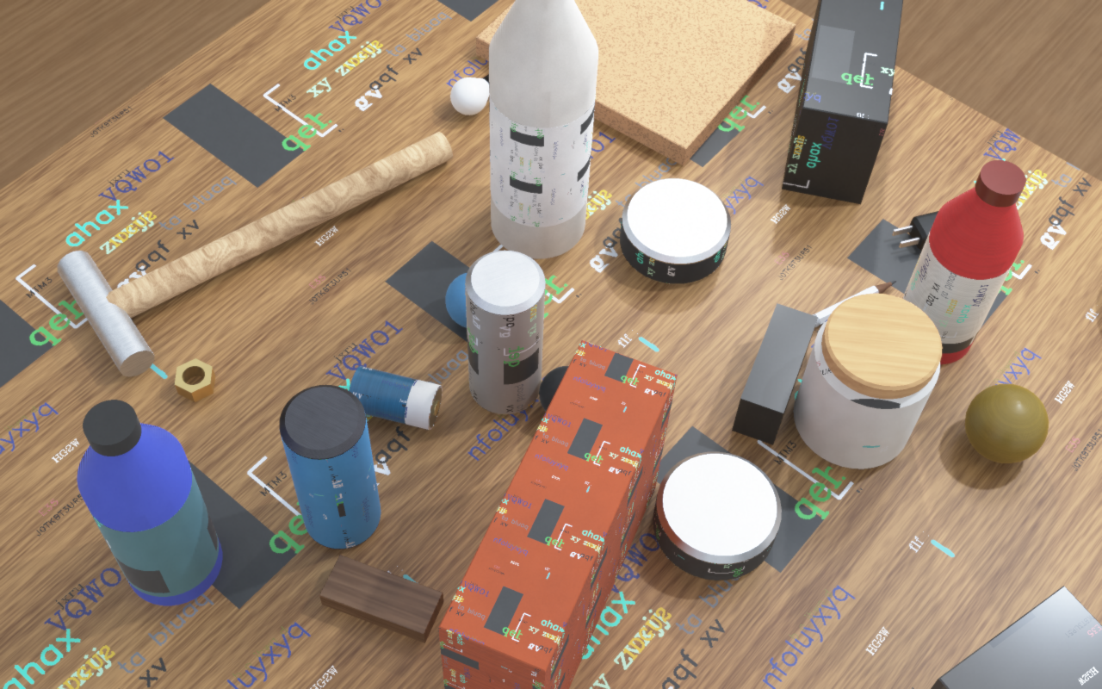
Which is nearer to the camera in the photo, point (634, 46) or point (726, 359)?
point (726, 359)

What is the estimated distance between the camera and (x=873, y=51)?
108.9cm

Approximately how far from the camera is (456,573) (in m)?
0.936

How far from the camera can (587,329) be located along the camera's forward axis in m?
1.051

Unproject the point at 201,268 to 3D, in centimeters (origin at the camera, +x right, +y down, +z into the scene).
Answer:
(-26.5, -5.8, 104.6)

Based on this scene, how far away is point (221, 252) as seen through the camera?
1.052 metres

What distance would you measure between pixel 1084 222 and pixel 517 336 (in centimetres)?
50.9

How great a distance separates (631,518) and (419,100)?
46.1cm

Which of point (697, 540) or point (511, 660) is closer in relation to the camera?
point (511, 660)

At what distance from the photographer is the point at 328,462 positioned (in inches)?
33.01

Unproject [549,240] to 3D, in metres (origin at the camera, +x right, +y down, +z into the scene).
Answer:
(-0.001, -0.080, 1.070)

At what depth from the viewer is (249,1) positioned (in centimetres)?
256.4

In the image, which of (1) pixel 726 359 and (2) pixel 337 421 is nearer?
(2) pixel 337 421

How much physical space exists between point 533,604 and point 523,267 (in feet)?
0.808

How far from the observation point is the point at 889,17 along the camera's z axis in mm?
1111

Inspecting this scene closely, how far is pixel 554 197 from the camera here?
1.027 m

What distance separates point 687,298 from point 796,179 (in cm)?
14.5
